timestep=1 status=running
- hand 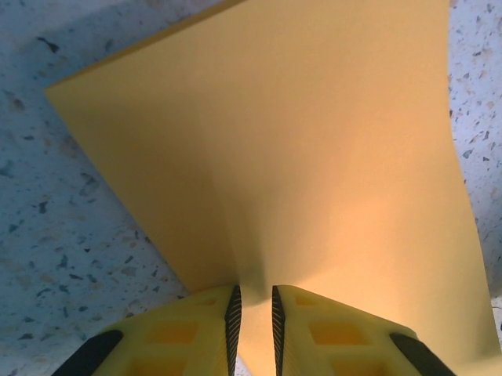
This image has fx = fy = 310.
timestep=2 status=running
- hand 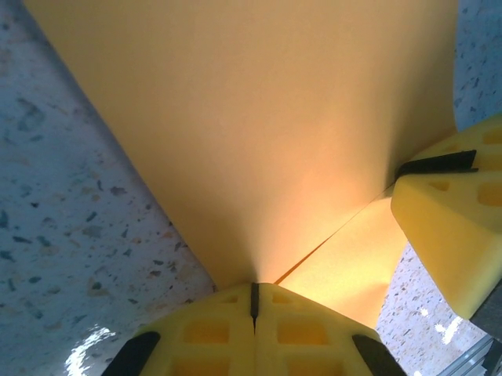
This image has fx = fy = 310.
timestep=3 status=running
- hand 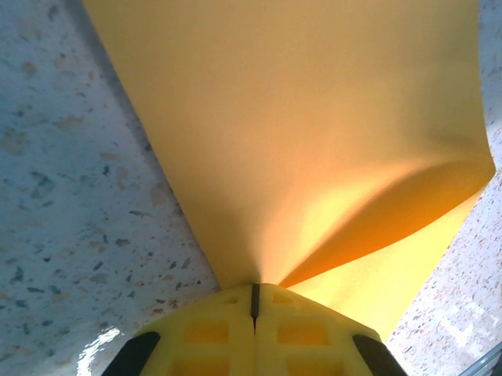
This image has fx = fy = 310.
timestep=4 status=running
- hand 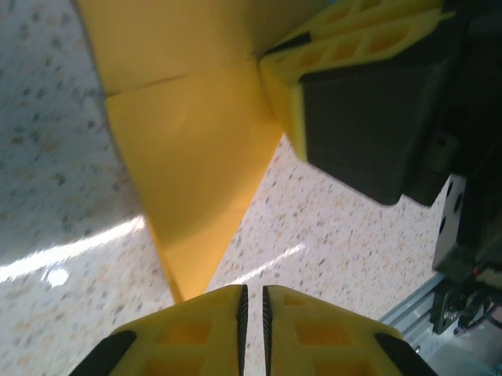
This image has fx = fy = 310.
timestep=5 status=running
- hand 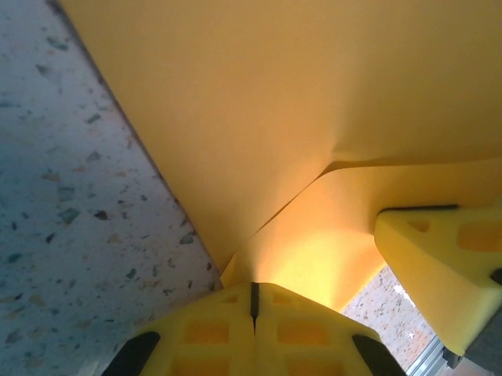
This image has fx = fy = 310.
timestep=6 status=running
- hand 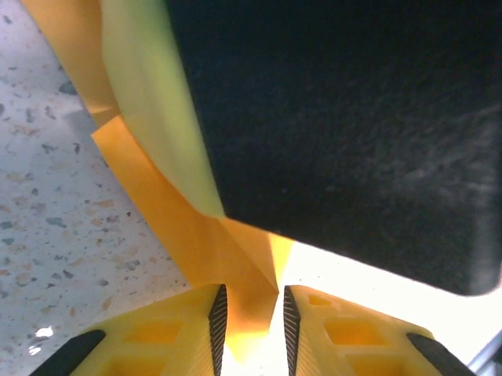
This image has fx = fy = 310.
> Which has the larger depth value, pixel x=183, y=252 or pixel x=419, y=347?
Pixel x=183, y=252.
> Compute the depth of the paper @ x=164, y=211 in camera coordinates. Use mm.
85 millimetres.
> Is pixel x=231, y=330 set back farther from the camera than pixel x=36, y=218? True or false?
True.
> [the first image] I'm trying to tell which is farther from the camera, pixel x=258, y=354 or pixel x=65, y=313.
Pixel x=258, y=354.
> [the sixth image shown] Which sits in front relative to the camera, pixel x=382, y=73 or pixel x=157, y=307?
Pixel x=382, y=73.
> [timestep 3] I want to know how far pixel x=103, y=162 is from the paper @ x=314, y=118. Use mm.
49 millimetres.
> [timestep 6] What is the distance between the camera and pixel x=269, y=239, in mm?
87 millimetres.
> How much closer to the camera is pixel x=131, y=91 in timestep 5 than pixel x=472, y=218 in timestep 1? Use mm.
69 millimetres.
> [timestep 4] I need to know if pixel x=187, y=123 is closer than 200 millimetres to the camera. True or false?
True.
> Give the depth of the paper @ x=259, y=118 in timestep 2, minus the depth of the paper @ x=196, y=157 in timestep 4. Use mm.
-50 millimetres.
